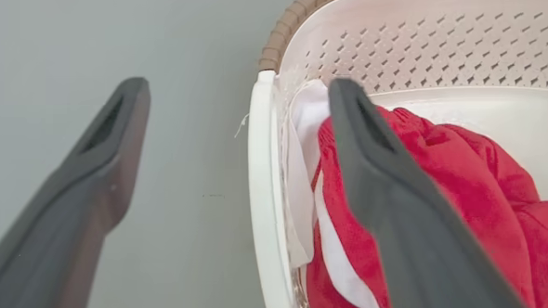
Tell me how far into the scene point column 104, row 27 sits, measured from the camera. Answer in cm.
36.9 centimetres

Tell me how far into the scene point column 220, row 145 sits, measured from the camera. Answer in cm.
35.1 centimetres

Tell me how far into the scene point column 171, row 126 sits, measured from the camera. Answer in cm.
35.2 centimetres

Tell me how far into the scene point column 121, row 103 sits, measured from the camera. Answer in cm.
9.6 centimetres

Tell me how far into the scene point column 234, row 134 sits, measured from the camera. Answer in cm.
35.3 centimetres

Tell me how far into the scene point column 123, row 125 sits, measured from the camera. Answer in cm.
8.9 centimetres

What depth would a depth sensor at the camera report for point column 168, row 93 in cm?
35.9 centimetres

